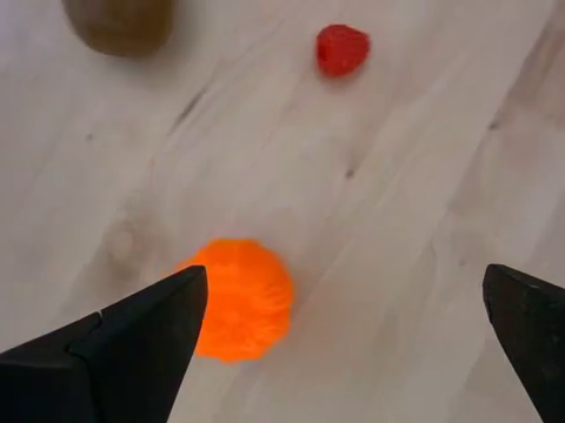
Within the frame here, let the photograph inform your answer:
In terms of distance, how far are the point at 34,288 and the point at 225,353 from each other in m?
0.11

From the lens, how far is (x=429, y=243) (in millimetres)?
182

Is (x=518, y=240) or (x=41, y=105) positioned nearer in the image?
(x=518, y=240)

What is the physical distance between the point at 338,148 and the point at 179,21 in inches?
4.20

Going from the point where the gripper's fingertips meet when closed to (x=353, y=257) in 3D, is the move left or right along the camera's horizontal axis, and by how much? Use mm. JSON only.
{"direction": "right", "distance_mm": 19}

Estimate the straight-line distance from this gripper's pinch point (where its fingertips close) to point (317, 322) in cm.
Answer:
8.0

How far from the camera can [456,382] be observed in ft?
0.57

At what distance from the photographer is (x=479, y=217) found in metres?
0.18

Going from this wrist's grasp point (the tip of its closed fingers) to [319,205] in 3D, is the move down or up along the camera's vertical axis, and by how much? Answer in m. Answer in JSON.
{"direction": "up", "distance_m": 0.023}

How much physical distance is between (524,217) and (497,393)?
85mm

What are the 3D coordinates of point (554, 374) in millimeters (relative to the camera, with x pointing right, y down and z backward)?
(51, 31, -68)

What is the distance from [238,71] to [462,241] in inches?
5.54

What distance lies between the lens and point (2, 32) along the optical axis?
0.677ft

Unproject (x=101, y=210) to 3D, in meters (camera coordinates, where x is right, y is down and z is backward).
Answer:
(-0.090, 0.000, -0.193)

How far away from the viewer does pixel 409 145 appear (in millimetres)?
187

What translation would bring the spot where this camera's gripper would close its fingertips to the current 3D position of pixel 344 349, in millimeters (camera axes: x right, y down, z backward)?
(14, 46, -71)

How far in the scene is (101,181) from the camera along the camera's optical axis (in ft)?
0.64

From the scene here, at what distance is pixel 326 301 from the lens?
0.598ft

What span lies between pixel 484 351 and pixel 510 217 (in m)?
0.07

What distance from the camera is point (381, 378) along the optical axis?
0.581ft

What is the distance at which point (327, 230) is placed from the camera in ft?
0.61

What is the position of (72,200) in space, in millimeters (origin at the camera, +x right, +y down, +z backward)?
(-105, -6, -195)
